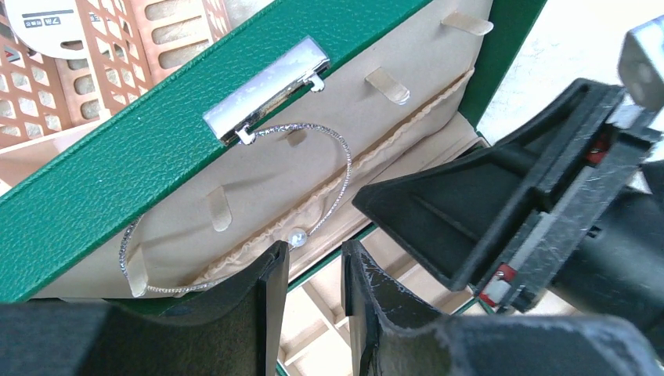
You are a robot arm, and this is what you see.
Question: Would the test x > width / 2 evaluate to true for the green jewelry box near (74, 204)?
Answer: No

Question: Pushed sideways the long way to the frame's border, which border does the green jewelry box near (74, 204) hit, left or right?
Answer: Right

